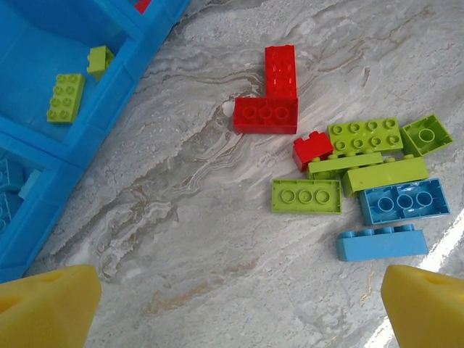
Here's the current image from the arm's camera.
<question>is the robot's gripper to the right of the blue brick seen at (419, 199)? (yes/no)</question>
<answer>No</answer>
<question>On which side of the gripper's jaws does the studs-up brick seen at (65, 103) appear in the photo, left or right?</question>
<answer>Left</answer>
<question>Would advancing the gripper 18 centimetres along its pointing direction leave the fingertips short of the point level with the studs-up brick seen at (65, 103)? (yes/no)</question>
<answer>Yes</answer>
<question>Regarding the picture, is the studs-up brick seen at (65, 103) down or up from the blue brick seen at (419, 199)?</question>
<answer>Up</answer>
